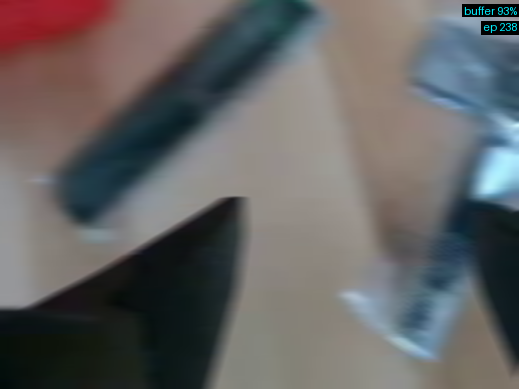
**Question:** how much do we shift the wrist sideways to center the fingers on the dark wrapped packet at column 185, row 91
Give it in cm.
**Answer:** Left: 6.2 cm

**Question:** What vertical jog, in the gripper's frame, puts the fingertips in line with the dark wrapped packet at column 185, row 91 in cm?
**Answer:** Up: 0.8 cm

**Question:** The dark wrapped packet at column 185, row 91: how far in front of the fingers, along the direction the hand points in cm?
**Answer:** 8.5 cm

